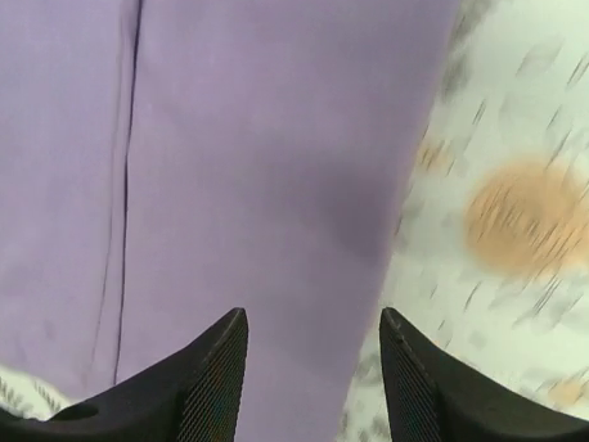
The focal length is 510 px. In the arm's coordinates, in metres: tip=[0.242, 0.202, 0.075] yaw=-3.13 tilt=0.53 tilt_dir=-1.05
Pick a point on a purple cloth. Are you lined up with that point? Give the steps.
Purple cloth: pixel (288, 61)
Spot straight below the gripper: (357, 240)
Gap right in the picture ~ -0.026 m
Gap up in the picture ~ 0.068 m
Picture right, in the arm's axes = (cos(yaw), sin(yaw)) = (cos(-3.13), sin(-3.13)) = (-1.000, -0.012)
Picture up, in the arm's axes = (-sin(yaw), cos(yaw)) = (0.012, -1.000)
Move = gap right * picture right + gap up * picture up = -0.026 * (-1.000, -0.012) + 0.068 * (0.012, -1.000) = (0.027, -0.068) m
Target = tip + move = (0.242, 0.202) + (0.027, -0.068) = (0.269, 0.134) m
Distance to move = sqrt(0.027**2 + (-0.068)**2) = 0.073 m
Lined up (within 0.02 m)? 0.073 >= 0.02, so no
